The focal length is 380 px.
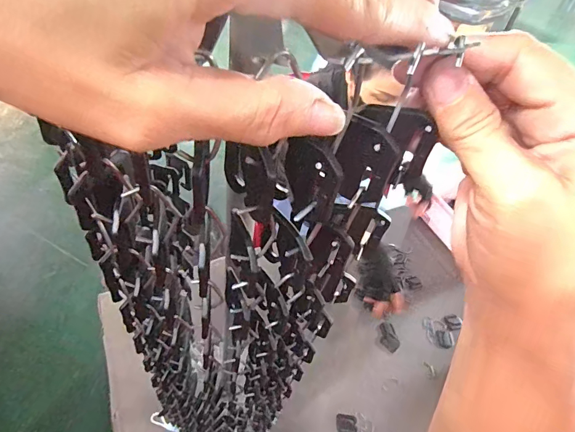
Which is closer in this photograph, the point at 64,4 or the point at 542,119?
the point at 64,4

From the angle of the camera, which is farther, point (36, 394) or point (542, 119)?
point (36, 394)

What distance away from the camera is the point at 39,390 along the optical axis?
1.383 m

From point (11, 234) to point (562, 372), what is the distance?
76.04 inches

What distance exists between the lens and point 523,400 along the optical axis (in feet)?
0.539

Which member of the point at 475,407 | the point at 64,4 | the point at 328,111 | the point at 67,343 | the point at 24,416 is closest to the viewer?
the point at 64,4

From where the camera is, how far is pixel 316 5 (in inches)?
3.43

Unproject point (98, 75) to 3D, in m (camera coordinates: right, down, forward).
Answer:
(-0.036, -0.027, 0.071)

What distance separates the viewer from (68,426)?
51.91 inches

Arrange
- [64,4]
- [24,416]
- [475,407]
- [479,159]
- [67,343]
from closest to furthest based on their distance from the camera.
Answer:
[64,4] < [479,159] < [475,407] < [24,416] < [67,343]

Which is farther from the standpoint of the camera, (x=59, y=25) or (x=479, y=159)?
(x=479, y=159)

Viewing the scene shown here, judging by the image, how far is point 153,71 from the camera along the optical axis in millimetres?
77

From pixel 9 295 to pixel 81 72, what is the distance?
1847 millimetres

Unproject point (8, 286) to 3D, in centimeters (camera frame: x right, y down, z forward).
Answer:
(-113.4, 28.0, 153.4)

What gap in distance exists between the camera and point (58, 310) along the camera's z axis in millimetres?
1532

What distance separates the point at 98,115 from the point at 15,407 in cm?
170.9

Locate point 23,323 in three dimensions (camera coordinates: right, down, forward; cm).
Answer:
(-104.8, 42.3, 150.7)

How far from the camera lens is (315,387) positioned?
0.790 meters

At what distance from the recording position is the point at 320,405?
768mm

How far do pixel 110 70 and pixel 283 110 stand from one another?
0.138 feet

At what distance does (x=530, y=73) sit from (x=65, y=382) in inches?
65.97

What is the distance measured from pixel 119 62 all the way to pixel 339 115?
2.43 inches

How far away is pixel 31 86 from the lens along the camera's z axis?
0.072 meters
